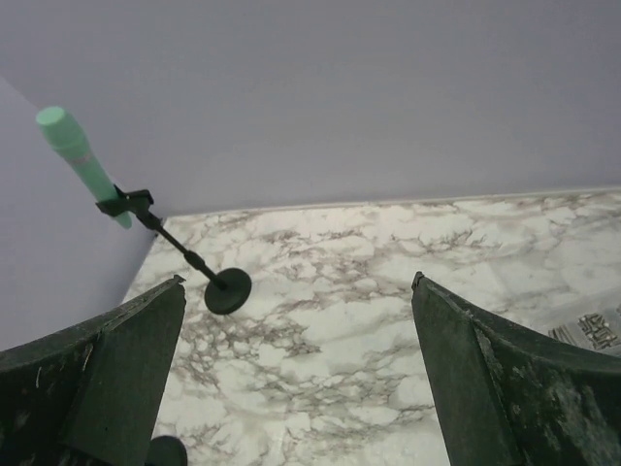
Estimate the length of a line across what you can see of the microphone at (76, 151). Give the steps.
Actual size ≈ 15.3 cm
Endpoints: (44, 109), (113, 198)
Size in the image = sqrt((113 - 44)^2 + (198 - 109)^2) = 113 px
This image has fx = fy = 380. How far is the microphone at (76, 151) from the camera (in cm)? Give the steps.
Distance = focal length * actual size / size in the image = 380 * 15.3 / 113 = 51.5 cm
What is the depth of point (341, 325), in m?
0.68
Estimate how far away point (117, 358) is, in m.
0.10
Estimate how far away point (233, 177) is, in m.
0.88
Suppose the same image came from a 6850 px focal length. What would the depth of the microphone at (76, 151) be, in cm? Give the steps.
Distance = focal length * actual size / size in the image = 6850 * 15.3 / 113 = 927.5 cm
